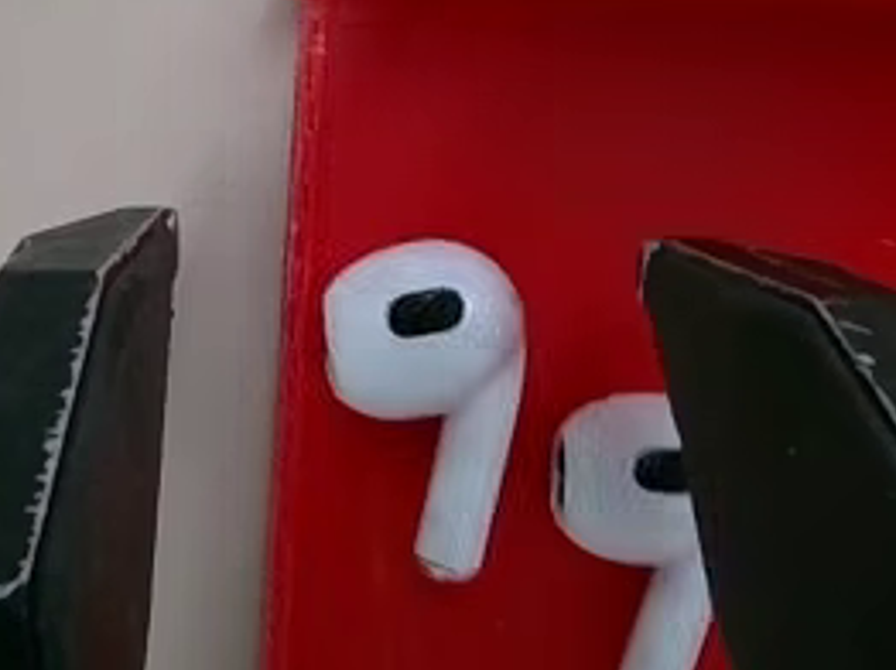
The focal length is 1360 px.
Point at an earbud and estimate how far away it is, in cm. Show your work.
Pixel: (422, 319)
Endpoints: (415, 244), (449, 578)
Size in the image = √((449 - 415)² + (578 - 244)²) = 336 px
True size ≈ 2.8 cm
Distance = focal length · true size / size in the image = 1360 · 2.8 / 336 = 11.3 cm
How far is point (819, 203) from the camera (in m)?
0.120
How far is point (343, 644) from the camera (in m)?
0.119
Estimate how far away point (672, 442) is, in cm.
11.3
